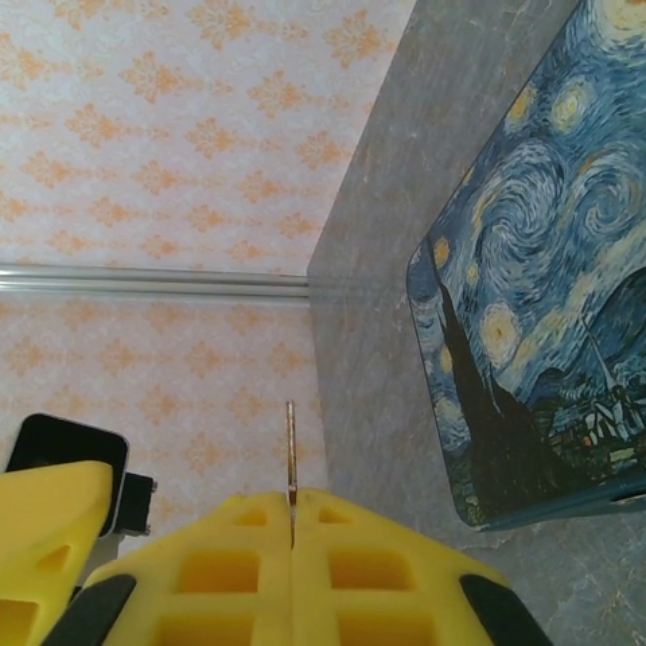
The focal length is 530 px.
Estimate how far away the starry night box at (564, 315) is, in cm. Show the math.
Actual span ≈ 14.6 cm
Edge pixels: (564, 28), (564, 514)
Apparent span = 514 - 28 = 486 px
Depth = focal length * actual span / apparent span = 530 * 14.6 / 486 = 15.9 cm
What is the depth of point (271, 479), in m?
0.724
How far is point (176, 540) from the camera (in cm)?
7.3
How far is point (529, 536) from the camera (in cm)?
28.2
